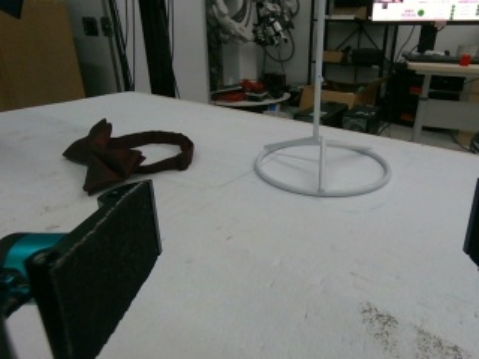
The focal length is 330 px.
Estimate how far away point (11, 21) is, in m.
1.559
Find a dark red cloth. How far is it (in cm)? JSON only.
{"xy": [110, 157], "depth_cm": 29.1}
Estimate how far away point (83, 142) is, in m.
0.339
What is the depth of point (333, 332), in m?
0.155
